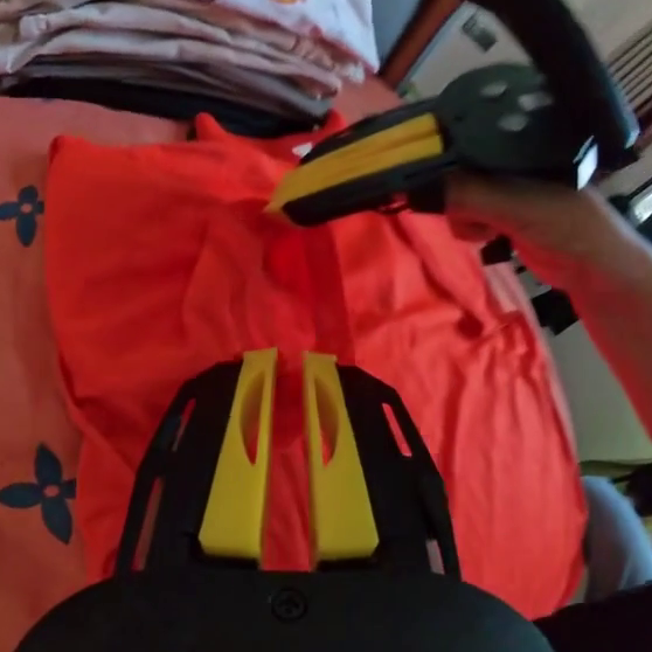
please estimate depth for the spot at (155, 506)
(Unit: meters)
0.061
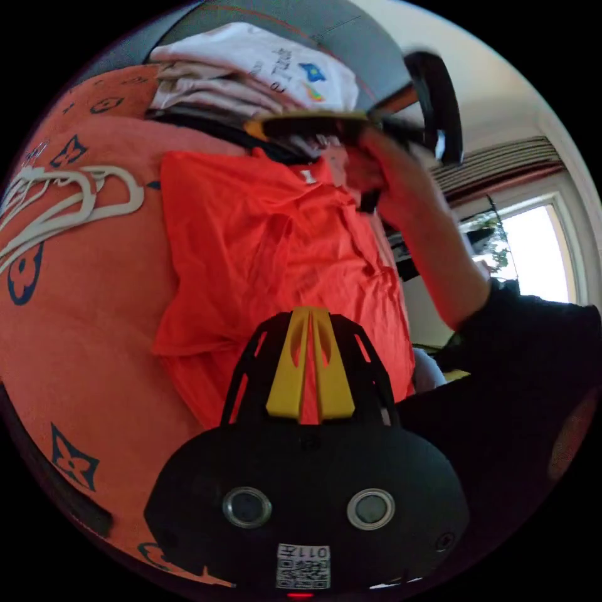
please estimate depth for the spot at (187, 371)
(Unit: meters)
0.116
